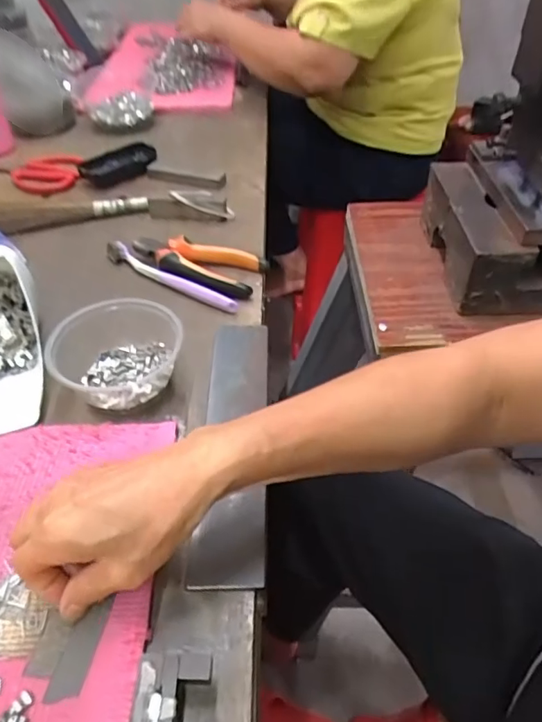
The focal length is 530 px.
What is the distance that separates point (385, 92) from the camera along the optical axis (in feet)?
3.345

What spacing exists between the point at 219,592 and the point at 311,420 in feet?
0.417

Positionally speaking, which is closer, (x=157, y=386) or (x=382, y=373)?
(x=382, y=373)

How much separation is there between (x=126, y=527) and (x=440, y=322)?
0.407m

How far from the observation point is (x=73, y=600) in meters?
0.303

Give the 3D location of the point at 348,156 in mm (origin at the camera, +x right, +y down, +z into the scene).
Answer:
(167, -444, 1139)

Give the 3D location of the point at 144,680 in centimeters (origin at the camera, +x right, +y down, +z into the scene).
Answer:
(-6.6, 16.6, 27.3)

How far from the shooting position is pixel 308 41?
87.8cm

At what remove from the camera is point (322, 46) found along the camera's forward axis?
0.891 m

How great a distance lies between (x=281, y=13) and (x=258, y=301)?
109.9 centimetres

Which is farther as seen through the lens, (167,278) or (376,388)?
(167,278)

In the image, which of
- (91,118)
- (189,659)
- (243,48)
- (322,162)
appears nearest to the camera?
(189,659)

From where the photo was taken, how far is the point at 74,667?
295 millimetres

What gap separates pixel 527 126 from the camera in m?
0.516

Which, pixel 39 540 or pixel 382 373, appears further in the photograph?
pixel 382 373

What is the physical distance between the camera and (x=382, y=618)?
1.760 ft

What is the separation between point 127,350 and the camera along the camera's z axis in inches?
18.45

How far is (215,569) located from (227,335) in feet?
0.712

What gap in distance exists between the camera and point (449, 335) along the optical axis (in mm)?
546

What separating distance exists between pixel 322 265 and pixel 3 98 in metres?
0.756

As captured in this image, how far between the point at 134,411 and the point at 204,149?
56.2 cm

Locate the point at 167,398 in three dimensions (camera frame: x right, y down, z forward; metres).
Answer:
(-0.088, 0.032, 0.449)

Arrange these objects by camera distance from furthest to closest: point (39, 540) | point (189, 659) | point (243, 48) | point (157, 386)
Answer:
point (243, 48) → point (157, 386) → point (189, 659) → point (39, 540)
